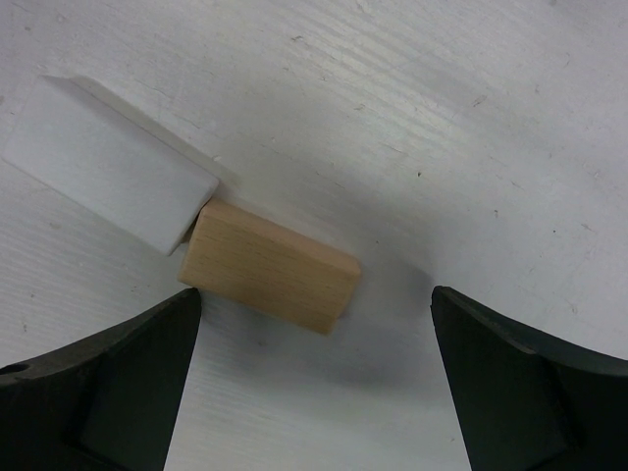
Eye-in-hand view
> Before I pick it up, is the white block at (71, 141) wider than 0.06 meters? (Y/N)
N
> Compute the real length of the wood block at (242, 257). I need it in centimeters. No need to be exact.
6 centimeters
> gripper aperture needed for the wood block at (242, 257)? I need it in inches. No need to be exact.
1 inch
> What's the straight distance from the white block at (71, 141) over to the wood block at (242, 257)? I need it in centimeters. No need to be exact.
6 centimeters
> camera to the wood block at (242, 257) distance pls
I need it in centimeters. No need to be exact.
13 centimeters
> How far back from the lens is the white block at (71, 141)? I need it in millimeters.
117 millimeters
